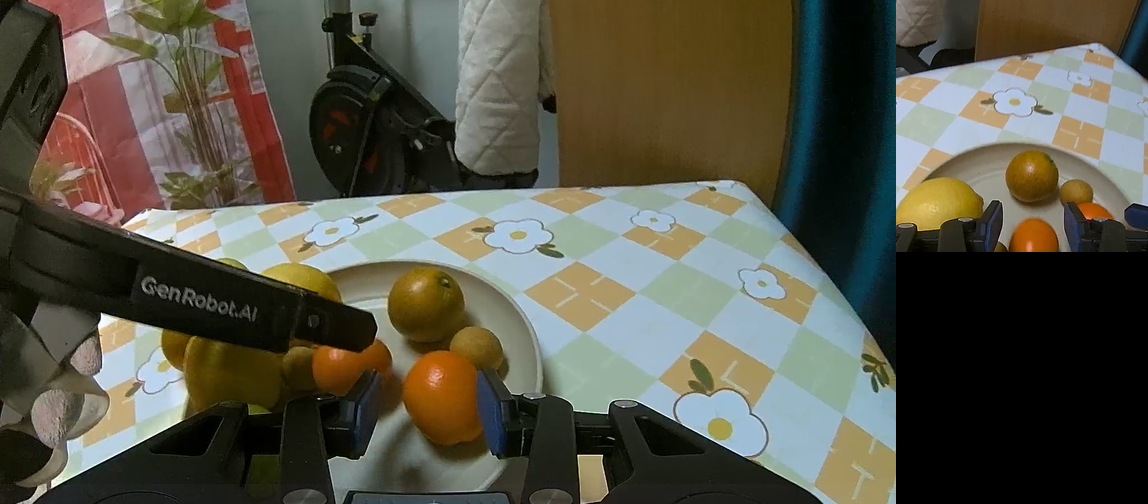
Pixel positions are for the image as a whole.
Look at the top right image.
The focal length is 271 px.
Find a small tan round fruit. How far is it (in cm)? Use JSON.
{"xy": [1076, 192], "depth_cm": 21.7}
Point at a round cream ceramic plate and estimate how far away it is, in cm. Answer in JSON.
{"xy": [1093, 175], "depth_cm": 23.8}
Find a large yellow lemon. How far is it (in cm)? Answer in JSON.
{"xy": [938, 205], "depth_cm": 15.8}
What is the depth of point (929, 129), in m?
0.276
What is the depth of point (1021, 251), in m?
0.171
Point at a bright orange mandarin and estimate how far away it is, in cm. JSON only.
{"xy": [1033, 246], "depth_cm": 17.1}
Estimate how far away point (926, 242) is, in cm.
9.7
